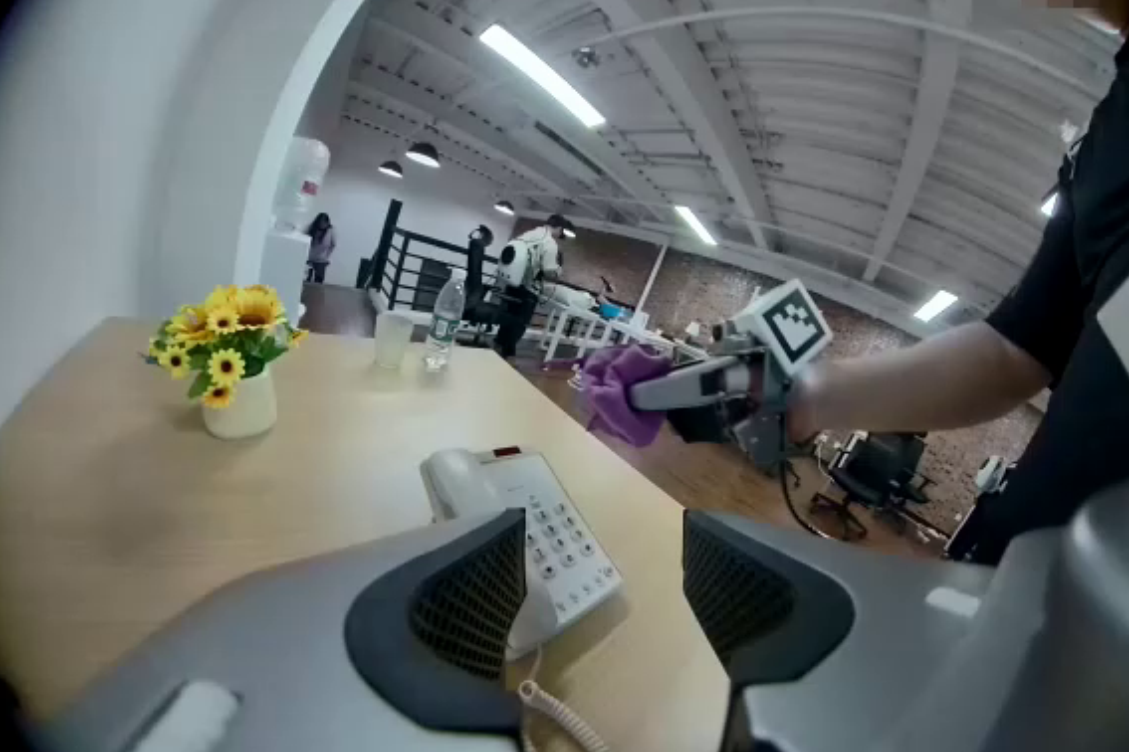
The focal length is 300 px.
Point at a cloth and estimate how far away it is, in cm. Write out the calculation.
Position in the image: (614, 398)
Edge pixels: (618, 438), (629, 346)
Size in the image = √((629 - 618)² + (438 - 346)²) = 93 px
Actual size ≈ 7.9 cm
Depth = focal length × actual size / size in the image = 300 × 7.9 / 93 = 25.5 cm
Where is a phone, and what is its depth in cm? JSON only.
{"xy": [538, 540], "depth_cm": 28.5}
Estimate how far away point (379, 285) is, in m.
3.370
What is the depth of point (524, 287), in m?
2.748
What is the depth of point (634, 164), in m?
3.687
